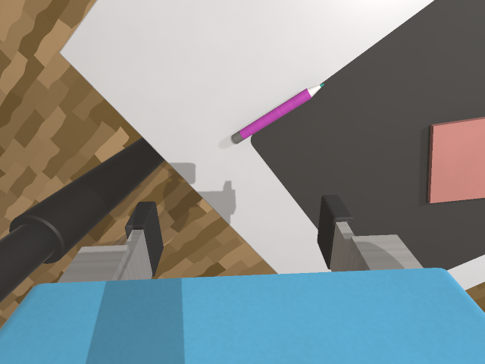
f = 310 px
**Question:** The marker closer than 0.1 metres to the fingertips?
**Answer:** No

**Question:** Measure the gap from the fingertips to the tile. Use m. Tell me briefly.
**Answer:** Around 0.340 metres, I'd say.

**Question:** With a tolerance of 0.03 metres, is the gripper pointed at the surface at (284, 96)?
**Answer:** No

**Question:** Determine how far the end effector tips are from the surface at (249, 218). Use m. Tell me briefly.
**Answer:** My estimate: 0.308 metres.

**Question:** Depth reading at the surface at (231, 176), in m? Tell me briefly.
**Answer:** Approximately 0.403 metres.

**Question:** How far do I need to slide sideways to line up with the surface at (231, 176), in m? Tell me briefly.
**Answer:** For the surface at (231, 176): 0.006 metres to the left.

